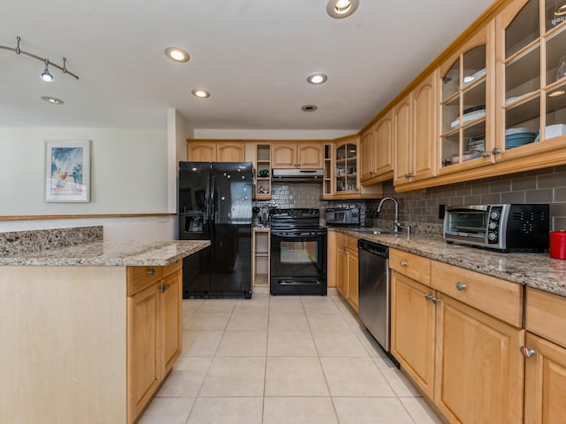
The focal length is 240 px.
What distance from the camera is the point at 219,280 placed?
301 cm

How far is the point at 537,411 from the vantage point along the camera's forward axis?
78 cm

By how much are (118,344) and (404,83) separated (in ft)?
9.60

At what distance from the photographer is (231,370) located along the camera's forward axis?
64.4 inches

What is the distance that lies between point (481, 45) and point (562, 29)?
428 mm

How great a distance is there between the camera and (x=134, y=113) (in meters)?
3.11

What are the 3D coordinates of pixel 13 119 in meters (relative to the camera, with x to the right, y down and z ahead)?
(-3.82, -1.30, 3.30)

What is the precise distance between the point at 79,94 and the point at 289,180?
2.68 meters

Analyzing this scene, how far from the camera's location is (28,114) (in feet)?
10.3

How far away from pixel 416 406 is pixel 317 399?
0.55 meters

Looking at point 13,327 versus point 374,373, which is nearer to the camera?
point 13,327

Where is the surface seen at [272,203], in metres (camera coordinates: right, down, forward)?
(-0.17, -0.13, 3.76)

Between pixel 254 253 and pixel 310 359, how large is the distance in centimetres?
171

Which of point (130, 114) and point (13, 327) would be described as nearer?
point (13, 327)

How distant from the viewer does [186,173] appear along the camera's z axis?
2.95 metres

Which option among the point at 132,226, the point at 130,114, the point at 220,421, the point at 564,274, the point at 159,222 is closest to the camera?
the point at 564,274

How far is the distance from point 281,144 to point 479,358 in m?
3.13

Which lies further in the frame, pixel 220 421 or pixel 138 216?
pixel 138 216

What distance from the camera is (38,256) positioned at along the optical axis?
3.45 ft

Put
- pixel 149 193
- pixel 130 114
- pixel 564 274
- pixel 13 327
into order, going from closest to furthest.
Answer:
pixel 564 274
pixel 13 327
pixel 130 114
pixel 149 193

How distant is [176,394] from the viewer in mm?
1423

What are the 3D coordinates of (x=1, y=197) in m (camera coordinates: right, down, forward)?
(-4.33, -0.22, 3.58)

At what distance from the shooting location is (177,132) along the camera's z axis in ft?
9.94
